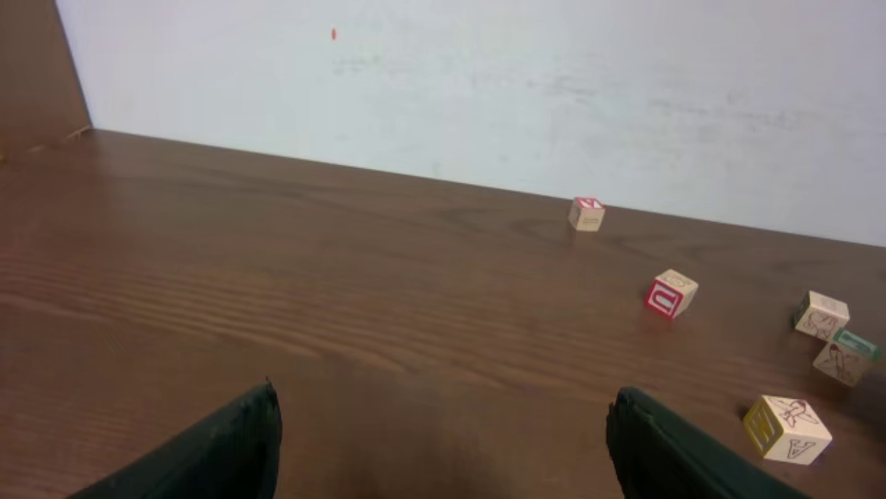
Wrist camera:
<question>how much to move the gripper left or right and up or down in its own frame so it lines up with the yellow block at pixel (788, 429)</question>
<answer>right 8.4 in and down 5.9 in</answer>
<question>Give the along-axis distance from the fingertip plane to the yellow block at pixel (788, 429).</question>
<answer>5.1 in</answer>
